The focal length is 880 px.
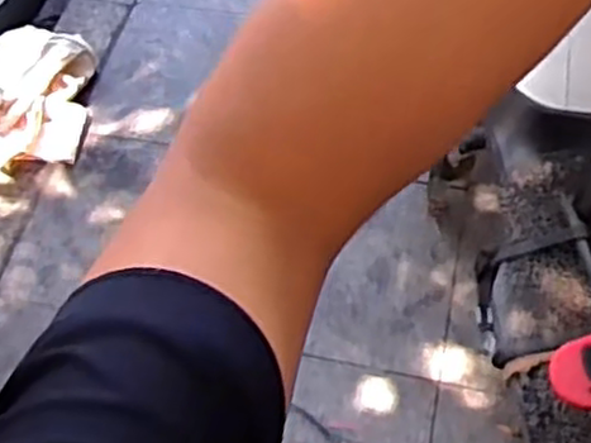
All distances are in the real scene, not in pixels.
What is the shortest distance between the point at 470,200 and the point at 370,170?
0.95 meters

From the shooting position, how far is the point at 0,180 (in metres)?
1.23

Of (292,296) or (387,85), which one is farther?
(292,296)

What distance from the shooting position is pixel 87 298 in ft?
0.89

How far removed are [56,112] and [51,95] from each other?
0.03 meters

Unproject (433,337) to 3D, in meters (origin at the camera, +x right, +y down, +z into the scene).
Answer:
(0.169, 0.142, 1.097)

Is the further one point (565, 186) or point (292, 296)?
point (565, 186)

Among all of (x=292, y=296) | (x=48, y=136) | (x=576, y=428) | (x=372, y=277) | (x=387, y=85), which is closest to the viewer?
(x=387, y=85)

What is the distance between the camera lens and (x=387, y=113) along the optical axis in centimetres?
27.3

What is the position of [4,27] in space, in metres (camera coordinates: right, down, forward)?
(-0.477, -0.318, 1.418)

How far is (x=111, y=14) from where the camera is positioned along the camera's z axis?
4.750ft

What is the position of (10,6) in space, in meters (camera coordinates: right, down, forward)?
(-0.466, -0.351, 1.417)

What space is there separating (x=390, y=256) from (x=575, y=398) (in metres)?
0.49

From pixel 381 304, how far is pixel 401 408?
14.0 cm

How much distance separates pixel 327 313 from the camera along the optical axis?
112.1cm

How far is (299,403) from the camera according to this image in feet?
3.42

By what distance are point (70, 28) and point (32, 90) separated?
0.18 m

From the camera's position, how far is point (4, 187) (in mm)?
1235

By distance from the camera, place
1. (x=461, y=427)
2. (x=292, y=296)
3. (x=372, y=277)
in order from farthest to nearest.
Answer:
(x=372, y=277) > (x=461, y=427) > (x=292, y=296)

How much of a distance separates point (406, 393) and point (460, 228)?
0.25 m

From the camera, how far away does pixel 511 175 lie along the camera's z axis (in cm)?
87.6

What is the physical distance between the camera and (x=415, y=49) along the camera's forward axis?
263mm

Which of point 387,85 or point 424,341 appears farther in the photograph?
point 424,341
